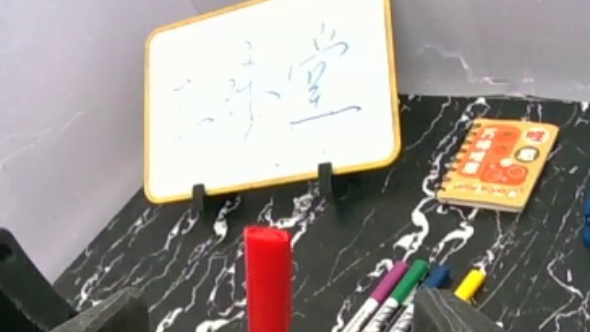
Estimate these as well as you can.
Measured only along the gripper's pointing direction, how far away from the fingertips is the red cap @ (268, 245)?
2 centimeters
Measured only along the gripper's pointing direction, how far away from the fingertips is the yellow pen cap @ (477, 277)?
20 centimeters
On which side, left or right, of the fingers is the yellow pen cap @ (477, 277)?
Right
